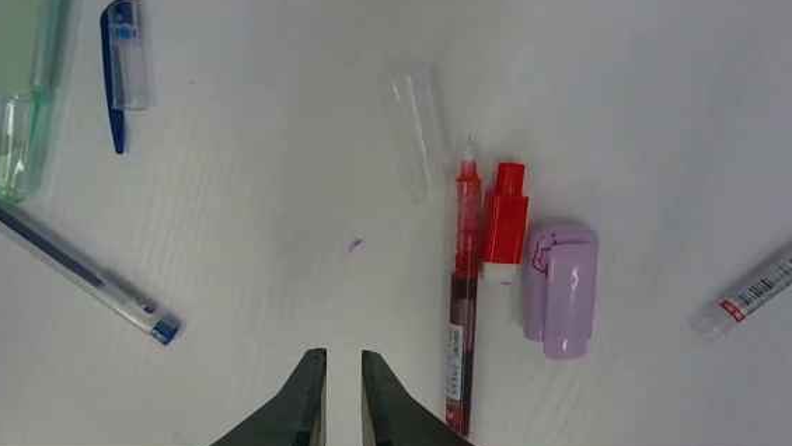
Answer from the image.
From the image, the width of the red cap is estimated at 0.013 m.
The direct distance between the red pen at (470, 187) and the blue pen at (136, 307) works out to 0.133 m.
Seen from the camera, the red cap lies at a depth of 0.184 m.
